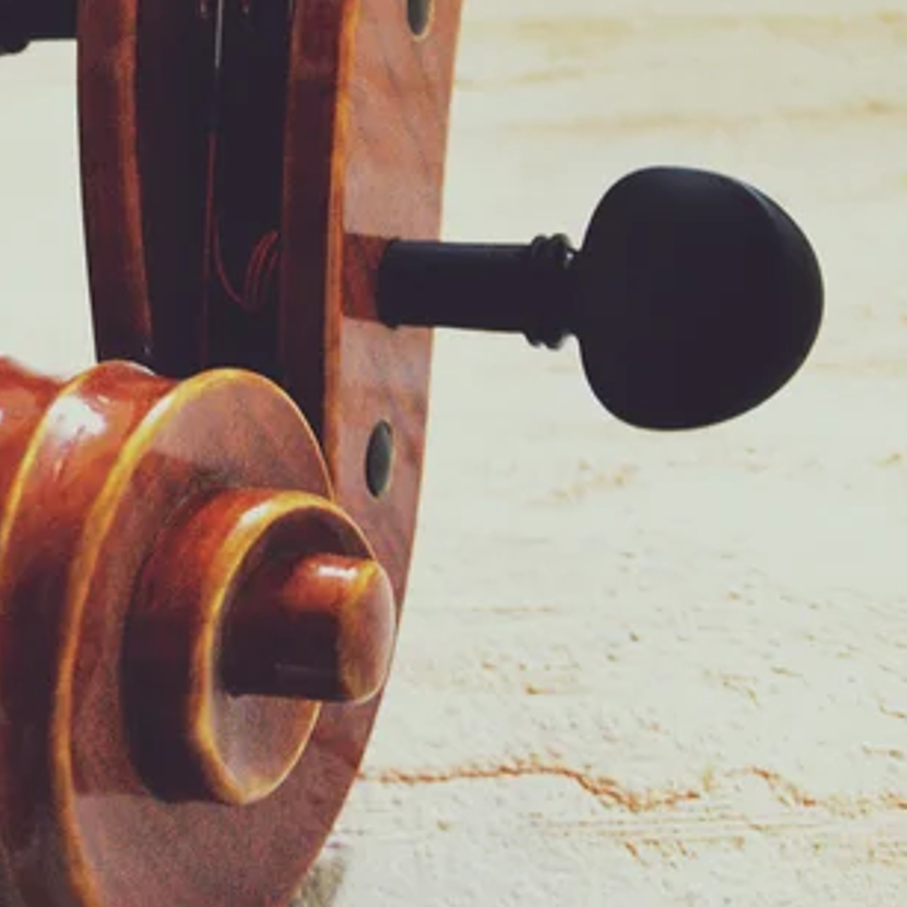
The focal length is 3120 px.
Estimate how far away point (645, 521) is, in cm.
34.3
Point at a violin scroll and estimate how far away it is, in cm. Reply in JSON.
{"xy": [122, 651], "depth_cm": 24.1}
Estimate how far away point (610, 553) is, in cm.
34.1
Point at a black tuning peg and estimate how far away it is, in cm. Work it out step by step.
Pixel: (642, 293)
Opposite edges: (376, 288), (819, 305)
Size in pixels = √((819 - 376)² + (305 - 288)²) = 443 px
Physical size ≈ 3.8 cm
Depth = focal length · physical size / size in pixels = 3120 · 3.8 / 443 = 26.8 cm
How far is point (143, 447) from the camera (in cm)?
23.9
